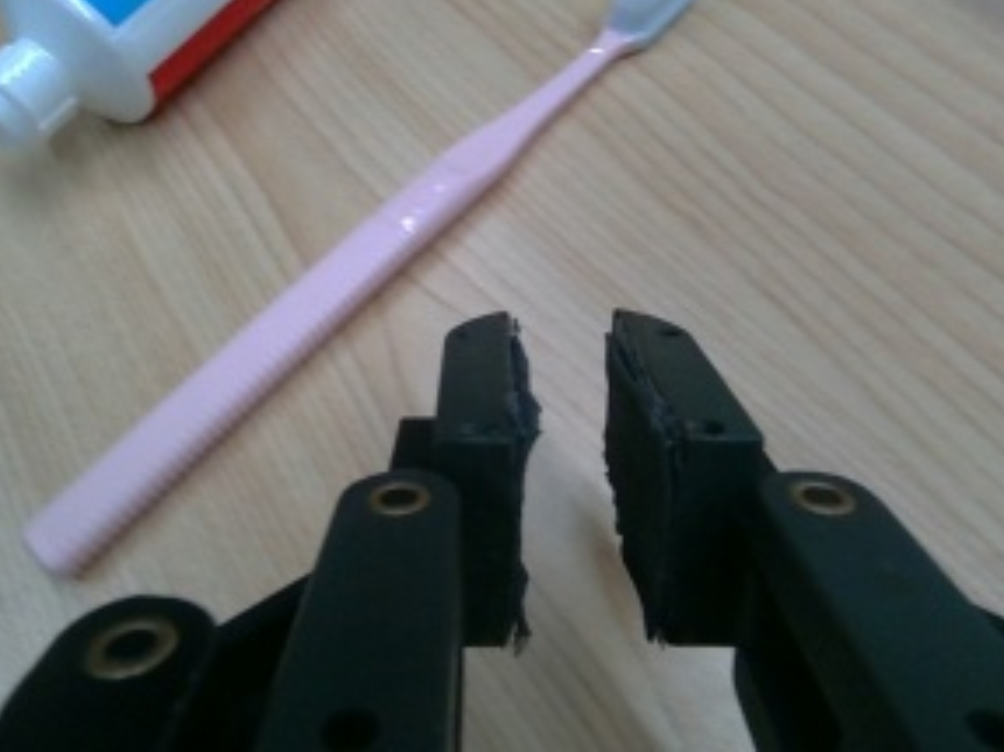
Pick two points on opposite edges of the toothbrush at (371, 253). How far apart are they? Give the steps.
Physical size ≈ 1.1 cm
Edges: (354, 234), (392, 275)
Size in pixels = √((392 − 354)² + (275 − 234)²) = 56 px
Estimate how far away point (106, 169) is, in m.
0.174
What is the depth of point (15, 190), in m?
0.173
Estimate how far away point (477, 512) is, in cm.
7.6
